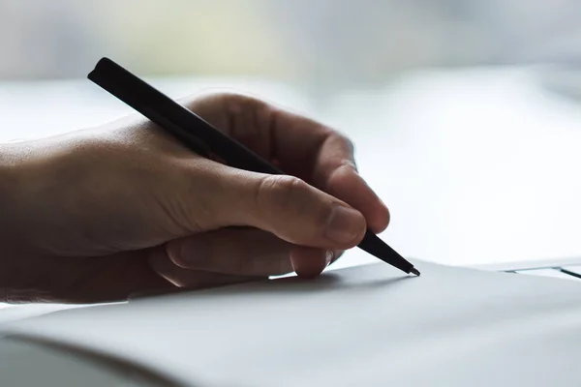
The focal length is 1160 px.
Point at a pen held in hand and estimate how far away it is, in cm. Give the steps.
Position in the image: (207, 139)
Endpoints: (97, 67), (416, 273)
Size in the image = sqrt((416 - 97)^2 + (273 - 67)^2) = 380 px
Physical size: about 13.5 cm
Distance from the camera = focal length * physical size / size in the image = 1160 * 13.5 / 380 = 41.2 cm
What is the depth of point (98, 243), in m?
0.44
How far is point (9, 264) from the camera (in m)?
0.44
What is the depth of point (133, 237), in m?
0.43
